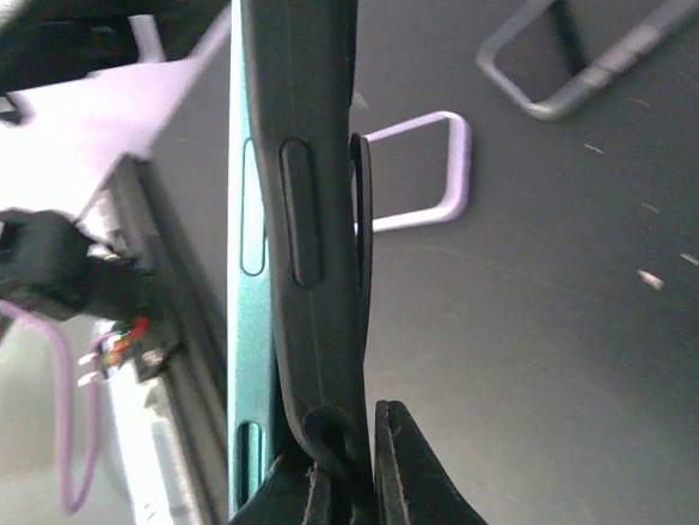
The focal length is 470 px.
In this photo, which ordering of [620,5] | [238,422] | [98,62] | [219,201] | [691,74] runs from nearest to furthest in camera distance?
[238,422] < [98,62] < [691,74] < [620,5] < [219,201]

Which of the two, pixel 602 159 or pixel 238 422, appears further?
pixel 602 159

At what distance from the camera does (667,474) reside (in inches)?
7.57

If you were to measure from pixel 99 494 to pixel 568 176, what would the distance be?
0.490 meters

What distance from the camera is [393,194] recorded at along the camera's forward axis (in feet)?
1.107

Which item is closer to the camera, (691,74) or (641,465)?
(641,465)

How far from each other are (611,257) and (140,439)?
0.418m

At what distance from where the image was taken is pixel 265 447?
0.229 ft

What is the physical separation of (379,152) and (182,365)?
0.855 feet

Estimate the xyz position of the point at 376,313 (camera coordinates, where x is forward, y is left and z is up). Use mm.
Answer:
(311, -18, -34)

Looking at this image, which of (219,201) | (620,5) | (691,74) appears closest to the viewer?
(691,74)

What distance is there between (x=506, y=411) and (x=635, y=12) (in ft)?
0.761

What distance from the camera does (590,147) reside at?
259 mm

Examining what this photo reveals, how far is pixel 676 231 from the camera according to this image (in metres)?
0.220

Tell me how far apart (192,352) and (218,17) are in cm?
31.1

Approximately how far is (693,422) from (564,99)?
0.181 metres

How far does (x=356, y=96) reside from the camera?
15.89 inches

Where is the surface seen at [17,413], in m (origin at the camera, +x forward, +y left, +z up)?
(0.638, 0.465, -0.211)

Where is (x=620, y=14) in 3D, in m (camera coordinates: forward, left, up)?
(0.268, -0.155, 0.142)

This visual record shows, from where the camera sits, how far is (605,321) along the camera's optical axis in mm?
226

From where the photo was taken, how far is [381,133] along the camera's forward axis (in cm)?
36.3

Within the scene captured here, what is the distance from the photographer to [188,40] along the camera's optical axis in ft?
0.634
